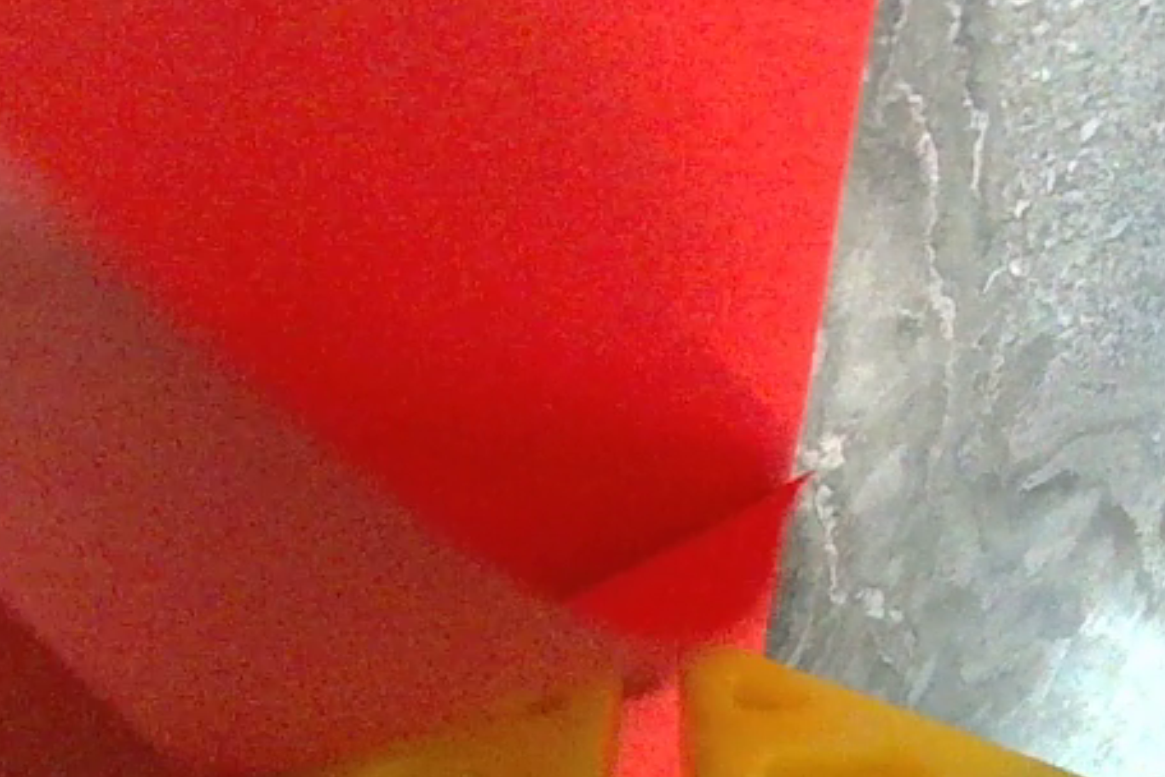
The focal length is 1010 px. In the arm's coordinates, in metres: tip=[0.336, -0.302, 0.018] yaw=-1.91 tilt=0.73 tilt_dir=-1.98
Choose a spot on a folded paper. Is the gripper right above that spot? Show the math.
Folded paper: pixel (384, 93)
Where the gripper would land: (639, 700)
Offset right in the image ≈ -0.018 m
Offset up in the image ≈ 0.059 m
Image right, in the arm's axes = (cos(yaw), sin(yaw)) = (cos(-1.91), sin(-1.91)) = (-0.333, -0.943)
Image up, in the arm's axes = (-sin(yaw), cos(yaw)) = (0.943, -0.333)
Move = offset right · image right + offset up · image up = -0.018 · (-0.333, -0.943) + 0.059 · (0.943, -0.333) = (0.062, -0.003) m
Goal = tip + move = (0.336, -0.302) + (0.062, -0.003) = (0.398, -0.305) m
Length of the move = √(0.062² + (-0.003)²) = 0.062 m
Lined up (within 0.02 m)? 0.062 ≥ 0.02, so no
